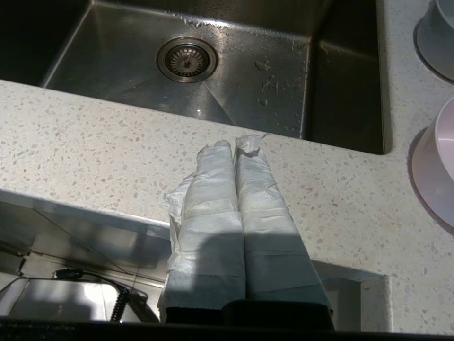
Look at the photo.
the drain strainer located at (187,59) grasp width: 11 centimetres
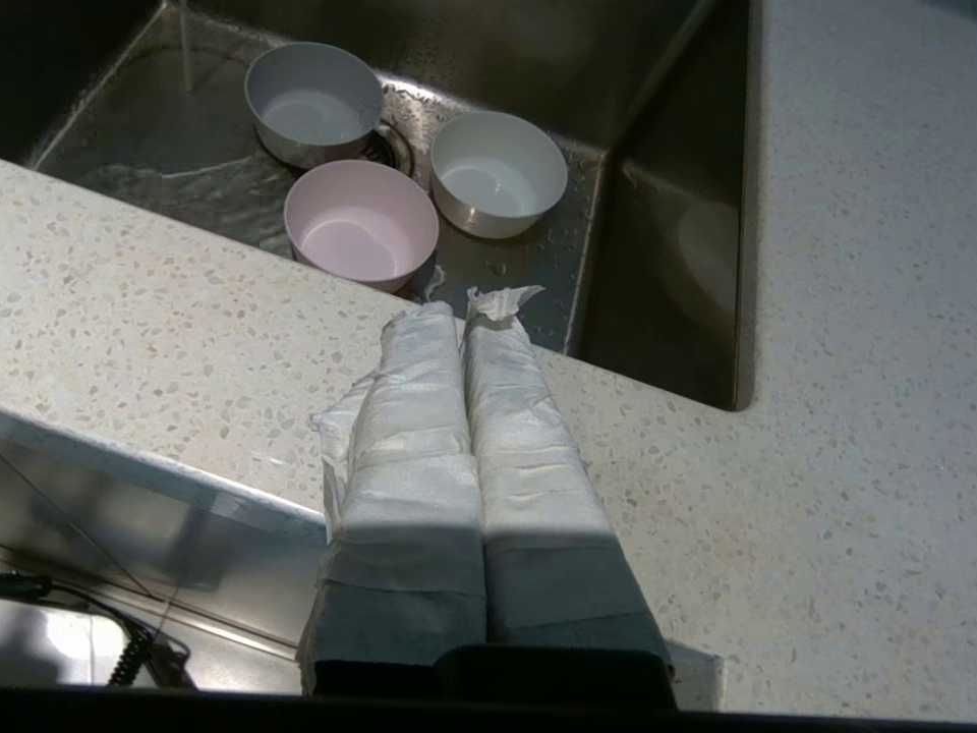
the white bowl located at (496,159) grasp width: 12 centimetres
